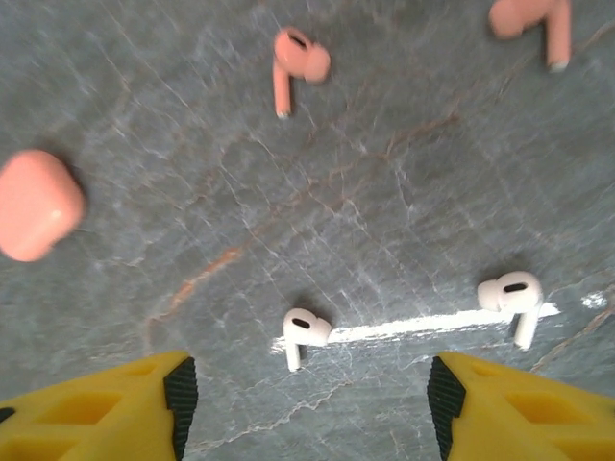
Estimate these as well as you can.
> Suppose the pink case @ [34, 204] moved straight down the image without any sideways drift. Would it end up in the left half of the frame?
yes
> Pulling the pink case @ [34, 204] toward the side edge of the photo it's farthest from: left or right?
right
